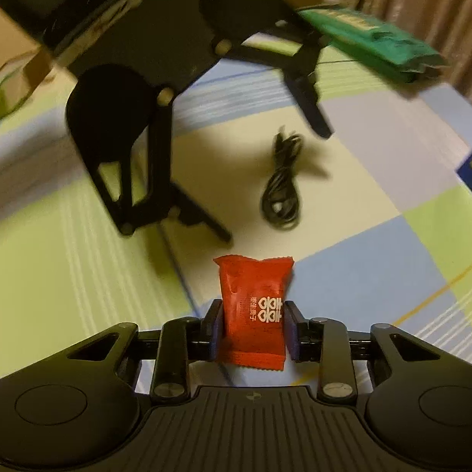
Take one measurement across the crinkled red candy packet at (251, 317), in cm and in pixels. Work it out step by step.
True span ≈ 5.2 cm
Edges: (250, 367), (254, 259)
Span in the image = sqrt((254 - 250)^2 + (367 - 259)^2) = 108 px
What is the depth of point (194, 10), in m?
0.10
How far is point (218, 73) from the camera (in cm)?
24.6
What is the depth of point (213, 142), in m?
0.20
